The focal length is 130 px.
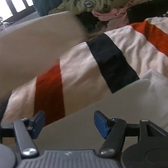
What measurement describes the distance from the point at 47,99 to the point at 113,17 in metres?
0.965

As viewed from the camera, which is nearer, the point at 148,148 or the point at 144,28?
the point at 148,148

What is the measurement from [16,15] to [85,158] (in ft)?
5.867

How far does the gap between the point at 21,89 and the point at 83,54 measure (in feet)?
0.815

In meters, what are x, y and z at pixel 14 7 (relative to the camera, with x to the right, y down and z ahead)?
(-0.857, -0.976, 1.330)

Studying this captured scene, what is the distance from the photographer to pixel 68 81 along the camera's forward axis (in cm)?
37.8

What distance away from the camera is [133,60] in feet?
1.204

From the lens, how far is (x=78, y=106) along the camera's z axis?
299 mm

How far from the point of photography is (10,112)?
1.180 ft

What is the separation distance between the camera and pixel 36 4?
1200mm

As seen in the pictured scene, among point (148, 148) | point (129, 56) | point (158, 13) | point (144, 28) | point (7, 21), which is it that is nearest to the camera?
point (148, 148)

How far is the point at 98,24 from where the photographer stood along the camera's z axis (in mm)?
1082

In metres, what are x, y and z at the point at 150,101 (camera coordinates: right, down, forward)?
(0.136, 0.035, 0.247)

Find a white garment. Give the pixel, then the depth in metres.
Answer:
(147, 103), 0.245 metres

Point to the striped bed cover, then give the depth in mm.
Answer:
(130, 42), 425 mm

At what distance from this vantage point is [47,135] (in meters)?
0.253

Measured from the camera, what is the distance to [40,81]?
1.384 feet

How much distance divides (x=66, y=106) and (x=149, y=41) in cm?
33.8

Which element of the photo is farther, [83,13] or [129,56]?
[83,13]
